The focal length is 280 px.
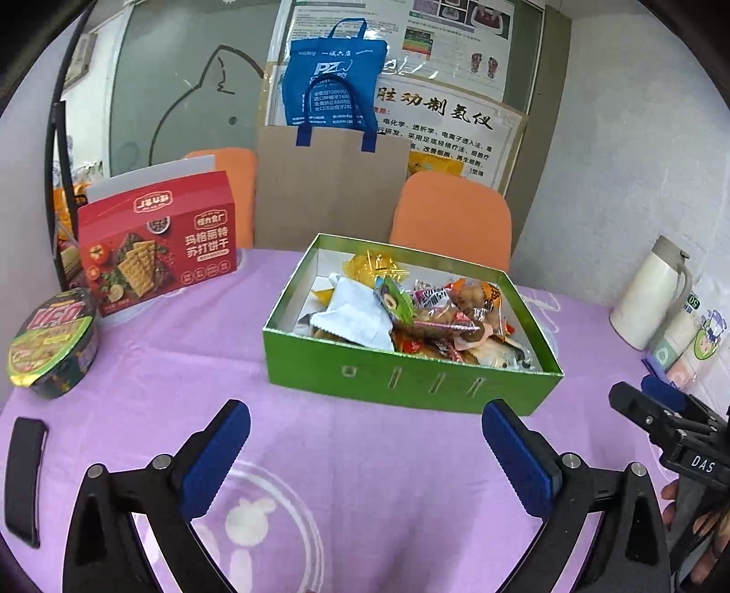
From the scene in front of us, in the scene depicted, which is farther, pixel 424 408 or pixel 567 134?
pixel 567 134

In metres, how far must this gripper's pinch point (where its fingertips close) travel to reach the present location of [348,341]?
0.10

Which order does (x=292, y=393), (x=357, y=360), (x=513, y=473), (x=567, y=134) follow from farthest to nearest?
(x=567, y=134)
(x=292, y=393)
(x=357, y=360)
(x=513, y=473)

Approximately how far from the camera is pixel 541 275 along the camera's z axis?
91.9cm

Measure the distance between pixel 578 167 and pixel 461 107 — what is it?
46.6cm

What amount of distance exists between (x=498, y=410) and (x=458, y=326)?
164 millimetres

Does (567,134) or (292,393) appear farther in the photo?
(567,134)

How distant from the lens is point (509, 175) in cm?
90.7

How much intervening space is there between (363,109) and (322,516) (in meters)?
0.90

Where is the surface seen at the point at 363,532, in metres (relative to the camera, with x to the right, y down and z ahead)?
(-0.002, 0.151, 0.159)

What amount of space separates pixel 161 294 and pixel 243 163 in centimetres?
57.5

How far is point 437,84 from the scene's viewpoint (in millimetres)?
693

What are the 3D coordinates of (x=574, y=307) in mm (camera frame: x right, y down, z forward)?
(464, -30, 502)

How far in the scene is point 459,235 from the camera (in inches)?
27.83

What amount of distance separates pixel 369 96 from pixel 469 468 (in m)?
0.88

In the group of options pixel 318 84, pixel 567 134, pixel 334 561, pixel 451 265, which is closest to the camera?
pixel 334 561

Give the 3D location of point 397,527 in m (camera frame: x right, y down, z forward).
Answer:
(0.023, 0.151, 0.165)

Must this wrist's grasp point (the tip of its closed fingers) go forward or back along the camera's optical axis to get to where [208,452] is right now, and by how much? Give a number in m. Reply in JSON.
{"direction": "back", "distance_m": 0.060}

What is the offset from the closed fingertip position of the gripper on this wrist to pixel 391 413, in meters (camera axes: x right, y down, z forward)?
(0.023, 0.051, 0.118)

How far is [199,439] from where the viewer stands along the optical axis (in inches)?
2.87

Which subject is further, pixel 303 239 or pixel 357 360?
pixel 303 239

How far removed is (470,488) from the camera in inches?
7.65

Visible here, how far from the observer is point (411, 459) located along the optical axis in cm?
21.3

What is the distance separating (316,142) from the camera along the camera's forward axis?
2.089 ft

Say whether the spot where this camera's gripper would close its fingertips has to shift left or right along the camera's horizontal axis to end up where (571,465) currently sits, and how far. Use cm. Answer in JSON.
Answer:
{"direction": "right", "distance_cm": 6.1}

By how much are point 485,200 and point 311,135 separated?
1.669 ft

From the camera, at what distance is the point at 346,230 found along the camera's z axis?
2.611ft
